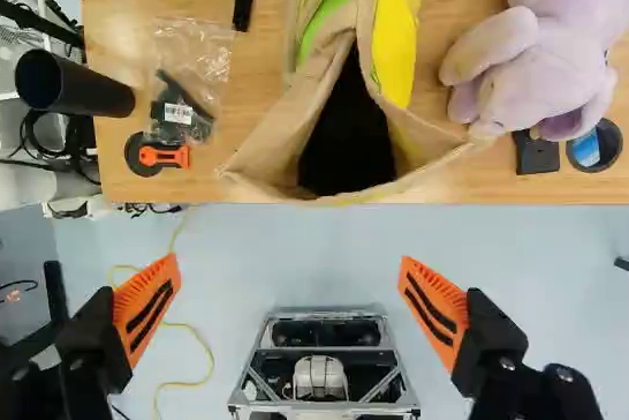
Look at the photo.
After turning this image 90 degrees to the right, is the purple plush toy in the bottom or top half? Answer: bottom
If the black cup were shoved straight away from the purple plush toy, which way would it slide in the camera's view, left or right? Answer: left
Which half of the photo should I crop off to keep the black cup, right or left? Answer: right
